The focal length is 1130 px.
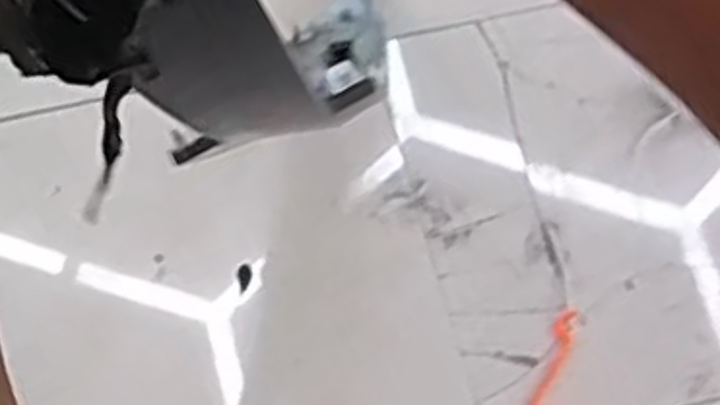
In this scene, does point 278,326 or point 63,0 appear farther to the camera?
point 278,326

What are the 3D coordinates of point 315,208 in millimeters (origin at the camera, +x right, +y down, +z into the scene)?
(-62, 8, 1561)

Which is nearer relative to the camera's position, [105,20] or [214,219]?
[105,20]

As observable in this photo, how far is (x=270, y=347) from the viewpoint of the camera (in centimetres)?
150.1

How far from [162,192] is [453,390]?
18.68 inches

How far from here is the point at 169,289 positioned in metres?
1.51

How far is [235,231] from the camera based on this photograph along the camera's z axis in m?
1.54

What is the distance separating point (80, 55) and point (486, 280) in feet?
4.26

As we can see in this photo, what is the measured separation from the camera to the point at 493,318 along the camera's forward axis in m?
1.54

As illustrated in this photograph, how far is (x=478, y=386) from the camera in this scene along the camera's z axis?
1.51 m

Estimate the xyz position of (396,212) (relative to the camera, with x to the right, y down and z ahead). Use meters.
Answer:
(0.050, 0.014, 1.569)

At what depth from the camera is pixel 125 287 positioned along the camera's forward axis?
58.37 inches

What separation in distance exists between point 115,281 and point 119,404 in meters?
0.17

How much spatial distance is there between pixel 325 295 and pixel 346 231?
94 mm

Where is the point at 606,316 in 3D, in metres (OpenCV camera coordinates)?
(0.328, 0.153, 1.540)

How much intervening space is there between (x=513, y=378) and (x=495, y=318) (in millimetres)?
85

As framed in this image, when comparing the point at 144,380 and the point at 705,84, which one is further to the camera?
the point at 144,380

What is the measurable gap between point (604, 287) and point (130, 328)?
2.079ft

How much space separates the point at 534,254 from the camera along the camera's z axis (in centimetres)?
156.6

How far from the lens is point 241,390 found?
1471 mm

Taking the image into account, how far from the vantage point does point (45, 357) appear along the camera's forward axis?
55.05 inches
